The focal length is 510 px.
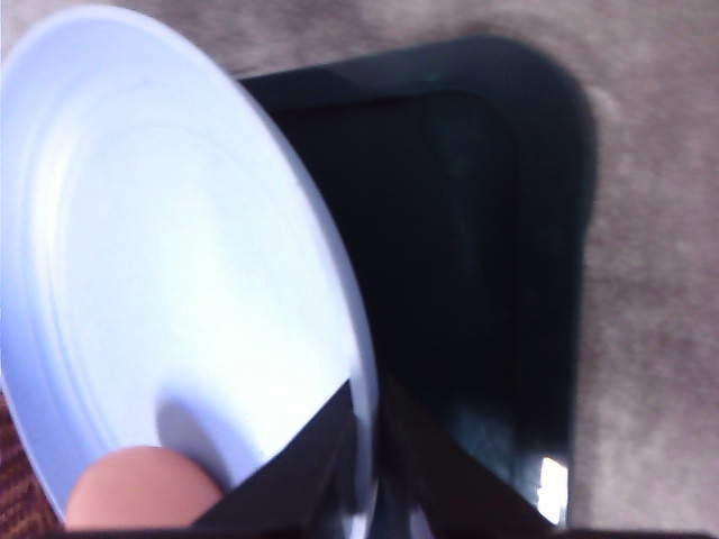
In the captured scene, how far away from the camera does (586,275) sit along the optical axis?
101 millimetres

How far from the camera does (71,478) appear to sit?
8.34 inches

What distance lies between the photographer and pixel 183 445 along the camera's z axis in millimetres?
186

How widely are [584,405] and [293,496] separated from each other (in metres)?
0.07

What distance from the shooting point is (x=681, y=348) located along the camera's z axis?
0.10 m

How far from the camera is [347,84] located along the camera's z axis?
11.5 cm

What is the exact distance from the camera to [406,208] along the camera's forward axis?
0.12 m

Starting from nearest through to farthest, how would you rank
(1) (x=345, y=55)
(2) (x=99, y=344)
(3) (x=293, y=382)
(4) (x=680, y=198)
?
(4) (x=680, y=198), (1) (x=345, y=55), (3) (x=293, y=382), (2) (x=99, y=344)

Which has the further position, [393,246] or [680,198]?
[393,246]

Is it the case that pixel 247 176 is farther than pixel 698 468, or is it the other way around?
pixel 247 176

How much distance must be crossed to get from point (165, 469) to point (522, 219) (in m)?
0.14

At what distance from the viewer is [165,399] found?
0.19 meters

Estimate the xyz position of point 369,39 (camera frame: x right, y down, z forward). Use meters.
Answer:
(0.000, -0.052, 0.116)

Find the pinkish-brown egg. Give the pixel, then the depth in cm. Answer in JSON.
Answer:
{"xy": [140, 489], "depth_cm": 16.4}

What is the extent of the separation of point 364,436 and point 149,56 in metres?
0.11

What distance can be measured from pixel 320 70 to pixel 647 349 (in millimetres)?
92

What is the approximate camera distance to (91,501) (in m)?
0.17

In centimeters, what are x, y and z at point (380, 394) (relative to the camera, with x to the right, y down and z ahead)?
(0.2, 2.7, 11.0)

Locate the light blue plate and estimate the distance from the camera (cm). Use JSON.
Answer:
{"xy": [170, 225], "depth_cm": 16.2}

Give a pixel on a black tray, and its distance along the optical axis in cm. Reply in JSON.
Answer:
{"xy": [449, 225], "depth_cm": 11.1}
